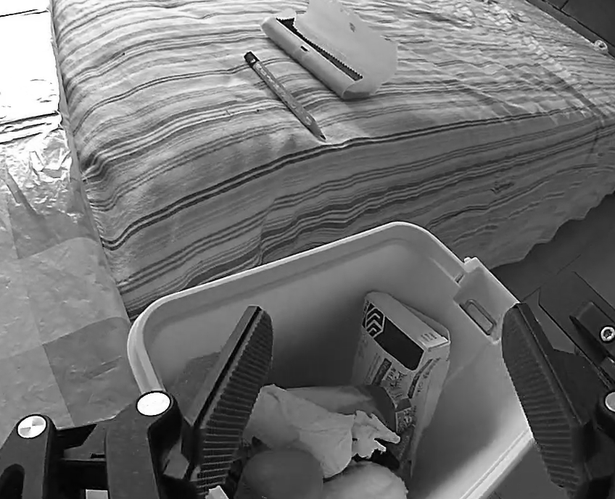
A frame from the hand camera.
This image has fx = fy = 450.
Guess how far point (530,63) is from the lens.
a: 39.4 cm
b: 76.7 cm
b

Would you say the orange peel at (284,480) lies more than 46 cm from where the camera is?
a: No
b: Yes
a

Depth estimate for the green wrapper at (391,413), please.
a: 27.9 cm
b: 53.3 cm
a

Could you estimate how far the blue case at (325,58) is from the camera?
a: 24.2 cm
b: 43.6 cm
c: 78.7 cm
b

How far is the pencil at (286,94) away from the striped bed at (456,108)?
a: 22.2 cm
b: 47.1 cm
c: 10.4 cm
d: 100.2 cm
a

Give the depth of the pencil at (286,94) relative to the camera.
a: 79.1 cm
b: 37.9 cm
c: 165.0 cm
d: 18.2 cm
b

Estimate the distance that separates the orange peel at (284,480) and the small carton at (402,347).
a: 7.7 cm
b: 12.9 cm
b

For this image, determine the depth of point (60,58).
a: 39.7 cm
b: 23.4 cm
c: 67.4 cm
a

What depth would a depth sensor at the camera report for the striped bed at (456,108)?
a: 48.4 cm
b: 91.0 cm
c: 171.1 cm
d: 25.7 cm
a

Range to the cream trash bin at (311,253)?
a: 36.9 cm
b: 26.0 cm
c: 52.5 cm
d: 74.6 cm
b

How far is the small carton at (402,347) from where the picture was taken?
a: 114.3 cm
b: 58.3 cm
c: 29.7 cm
c

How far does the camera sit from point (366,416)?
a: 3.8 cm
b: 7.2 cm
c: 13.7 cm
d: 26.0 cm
d

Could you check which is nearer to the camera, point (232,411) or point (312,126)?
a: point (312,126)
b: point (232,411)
b

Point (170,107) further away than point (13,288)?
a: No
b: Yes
b

